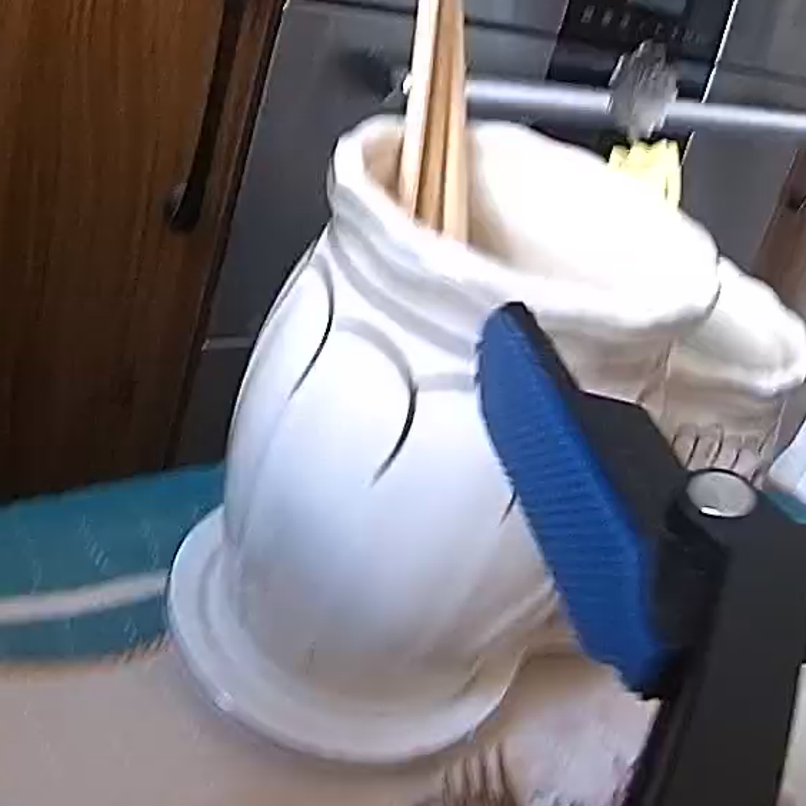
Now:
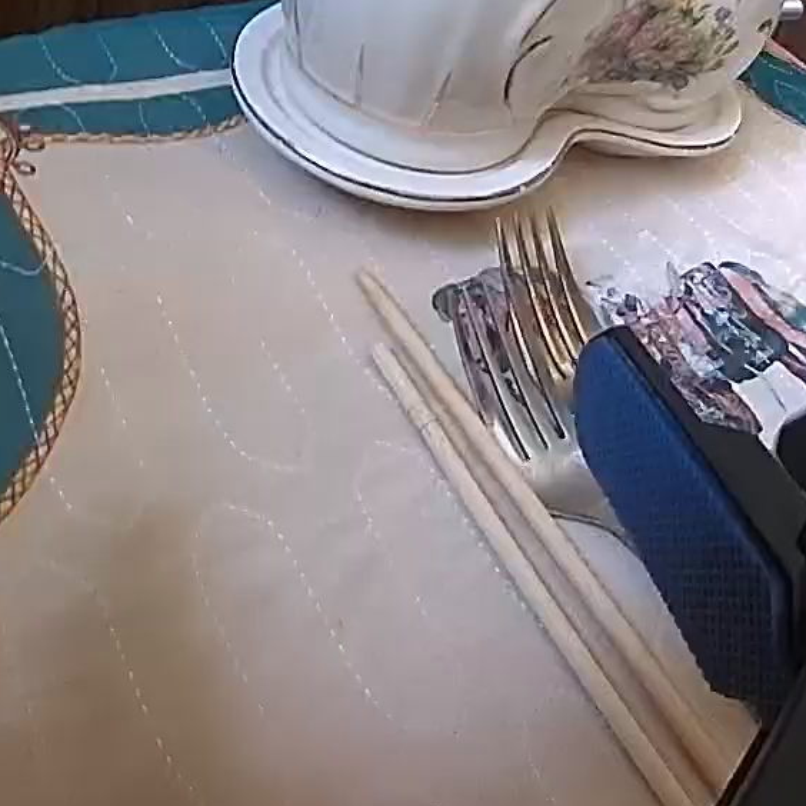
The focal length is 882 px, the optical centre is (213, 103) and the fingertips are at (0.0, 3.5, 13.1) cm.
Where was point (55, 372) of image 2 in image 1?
out of view
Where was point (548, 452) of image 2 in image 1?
out of view
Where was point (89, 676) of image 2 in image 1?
out of view
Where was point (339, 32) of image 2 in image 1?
[292, 622]
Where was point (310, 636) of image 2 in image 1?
out of view
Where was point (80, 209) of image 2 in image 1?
[5, 761]
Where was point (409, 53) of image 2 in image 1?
[365, 657]
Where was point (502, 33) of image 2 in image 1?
[466, 644]
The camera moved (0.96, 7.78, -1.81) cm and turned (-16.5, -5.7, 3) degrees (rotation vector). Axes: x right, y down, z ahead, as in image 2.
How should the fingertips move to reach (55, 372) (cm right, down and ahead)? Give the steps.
Same point in image 1: out of view, so can't triangulate
Estimated depth ≈ 18.2 cm
Right of the camera ≈ -3.4 cm
Down from the camera ≈ 5.8 cm
Offset = (right, down, depth) - fingertips = (-3.4, 5.8, 18.2) - (0.0, 3.5, 13.1) = (-3.4, 2.3, 5.1) cm
Is that point where the fingertips would close? no
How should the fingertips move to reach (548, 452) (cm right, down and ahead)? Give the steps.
Same point in image 1: out of view, so can't triangulate
Estimated depth ≈ 17.9 cm
Right of the camera ≈ 7.6 cm
Down from the camera ≈ 7.9 cm
Offset = (right, down, depth) - fingertips = (7.6, 7.9, 17.9) - (0.0, 3.5, 13.1) = (7.6, 4.4, 4.8) cm
Is that point where the fingertips would close? no
